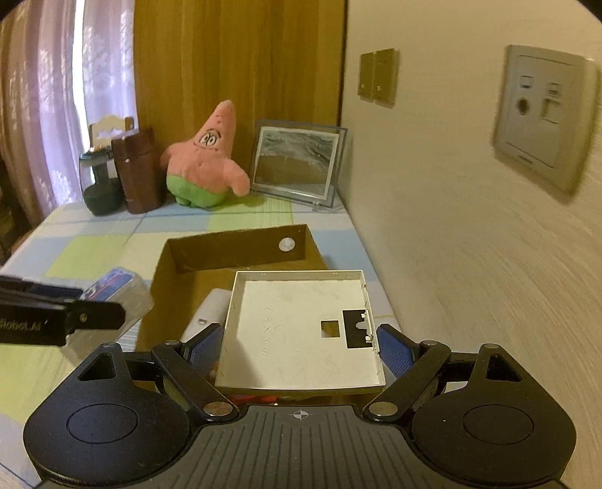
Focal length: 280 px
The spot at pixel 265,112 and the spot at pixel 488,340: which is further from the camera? the spot at pixel 265,112
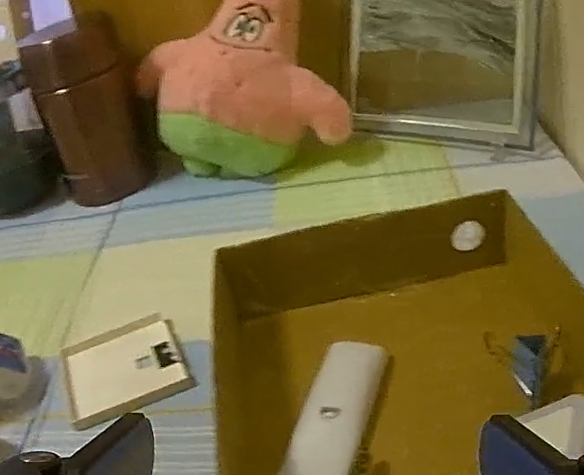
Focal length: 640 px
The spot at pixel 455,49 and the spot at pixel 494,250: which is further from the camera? the spot at pixel 455,49
